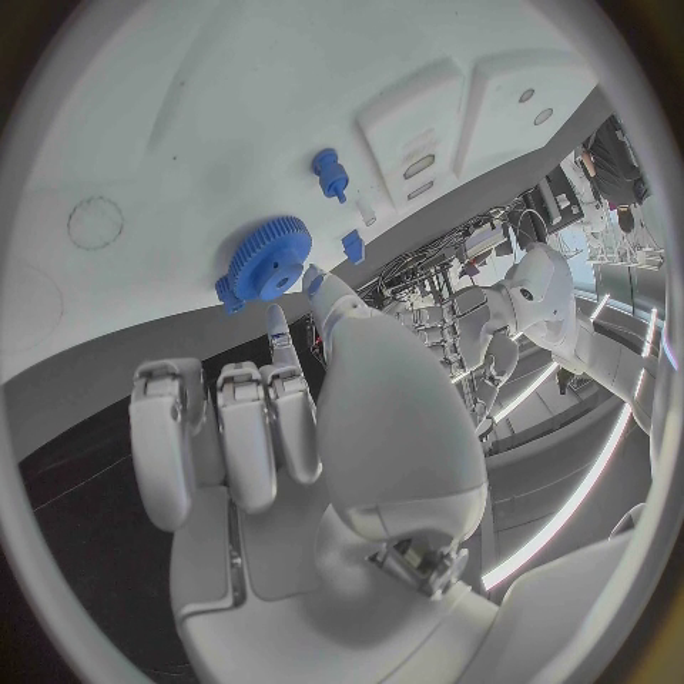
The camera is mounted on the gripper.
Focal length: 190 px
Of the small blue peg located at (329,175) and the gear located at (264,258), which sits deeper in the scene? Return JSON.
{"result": "gear"}
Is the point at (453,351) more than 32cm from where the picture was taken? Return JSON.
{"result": false}
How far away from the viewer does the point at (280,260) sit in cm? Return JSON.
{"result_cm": 10.9}
